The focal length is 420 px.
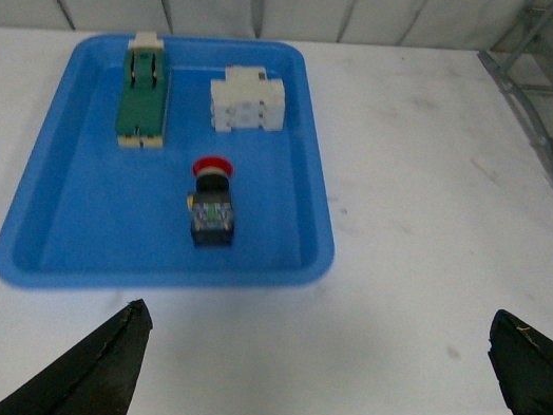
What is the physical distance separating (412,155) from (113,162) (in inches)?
12.36

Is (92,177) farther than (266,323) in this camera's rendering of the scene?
Yes

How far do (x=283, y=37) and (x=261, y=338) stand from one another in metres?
0.41

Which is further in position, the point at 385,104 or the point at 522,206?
the point at 385,104

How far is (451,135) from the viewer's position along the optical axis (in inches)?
19.34

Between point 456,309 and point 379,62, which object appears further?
point 379,62

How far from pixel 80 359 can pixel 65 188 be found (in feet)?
1.17

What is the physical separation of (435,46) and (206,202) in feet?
1.41

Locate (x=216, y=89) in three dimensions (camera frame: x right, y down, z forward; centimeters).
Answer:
(-6.2, -12.2, 43.7)

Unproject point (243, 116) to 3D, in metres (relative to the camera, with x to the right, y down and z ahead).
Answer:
(-0.035, -0.095, 0.445)

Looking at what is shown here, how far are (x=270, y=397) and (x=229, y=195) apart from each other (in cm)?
16.4

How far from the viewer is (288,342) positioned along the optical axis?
32.6 cm

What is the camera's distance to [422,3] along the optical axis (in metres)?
0.53

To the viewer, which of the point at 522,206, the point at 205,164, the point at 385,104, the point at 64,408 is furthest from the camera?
the point at 385,104

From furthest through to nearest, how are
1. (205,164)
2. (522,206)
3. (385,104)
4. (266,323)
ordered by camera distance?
(385,104)
(522,206)
(205,164)
(266,323)

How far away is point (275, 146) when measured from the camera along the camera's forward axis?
0.45 meters

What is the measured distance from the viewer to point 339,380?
31.1cm

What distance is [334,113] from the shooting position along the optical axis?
0.50m

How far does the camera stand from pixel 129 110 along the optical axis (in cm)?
41.9

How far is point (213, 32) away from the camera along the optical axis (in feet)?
1.83

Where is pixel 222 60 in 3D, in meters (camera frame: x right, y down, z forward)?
(-0.065, -0.176, 0.508)

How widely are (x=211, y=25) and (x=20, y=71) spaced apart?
234 mm

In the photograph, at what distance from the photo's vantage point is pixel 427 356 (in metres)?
0.33
